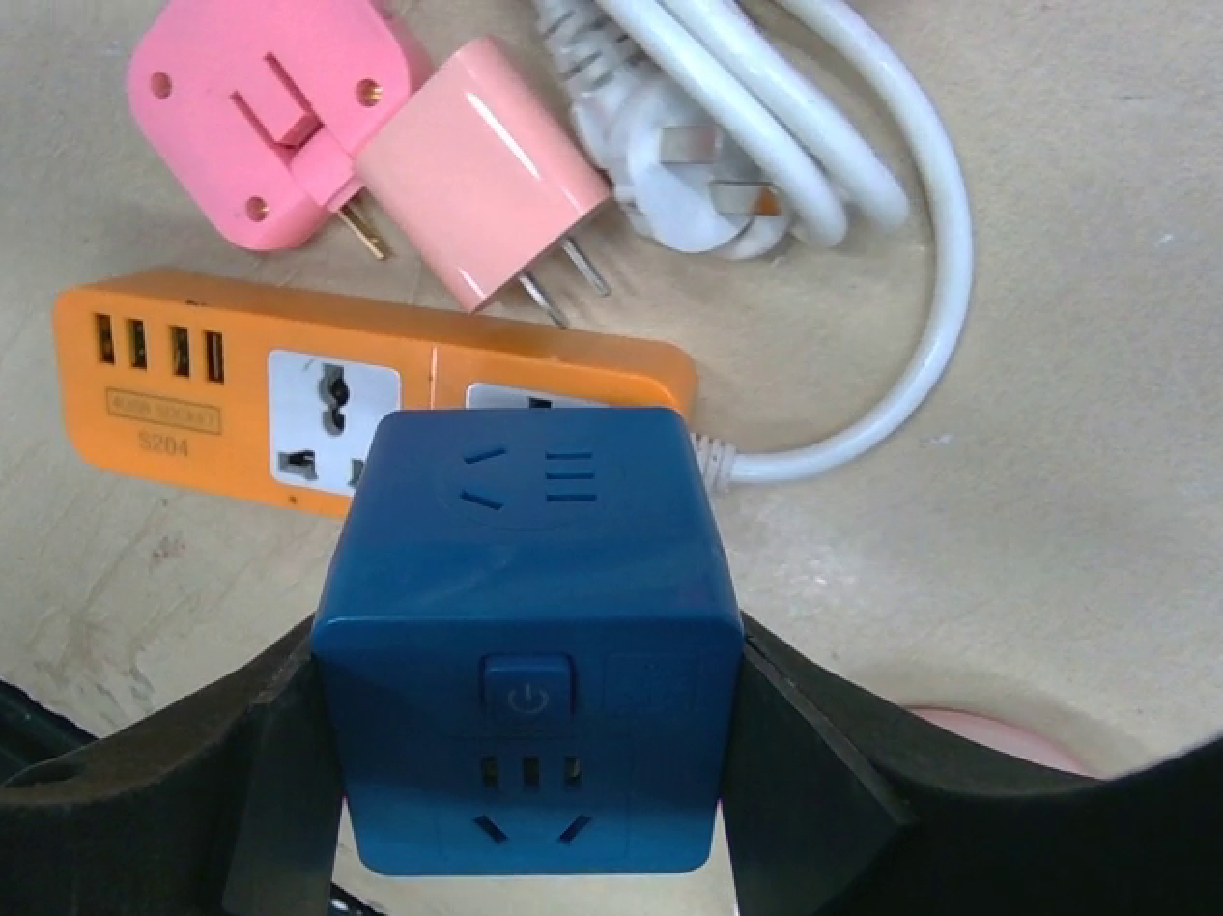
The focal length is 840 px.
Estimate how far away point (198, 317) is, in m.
0.198
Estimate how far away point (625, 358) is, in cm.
18.7
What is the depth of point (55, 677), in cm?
30.0
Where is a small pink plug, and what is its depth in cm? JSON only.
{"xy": [480, 178], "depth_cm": 17.5}
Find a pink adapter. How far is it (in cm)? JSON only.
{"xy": [271, 82], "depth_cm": 19.0}
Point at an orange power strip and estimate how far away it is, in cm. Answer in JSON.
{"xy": [236, 381], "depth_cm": 20.1}
